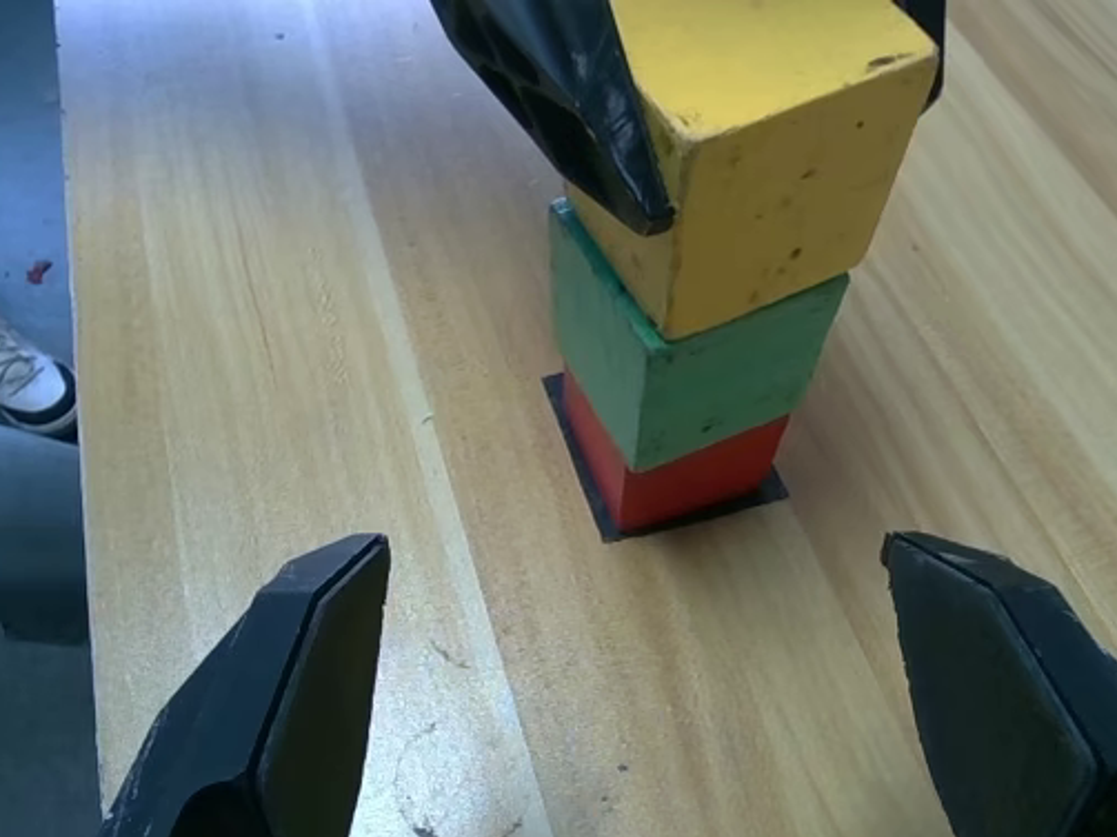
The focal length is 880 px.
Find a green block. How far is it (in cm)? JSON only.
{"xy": [680, 367], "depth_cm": 16.1}
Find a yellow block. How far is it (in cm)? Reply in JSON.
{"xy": [762, 140], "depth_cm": 12.4}
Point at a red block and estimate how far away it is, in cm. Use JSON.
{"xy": [673, 471], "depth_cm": 19.7}
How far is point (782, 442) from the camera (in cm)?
22.5
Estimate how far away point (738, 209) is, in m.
0.134
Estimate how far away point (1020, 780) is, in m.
0.085
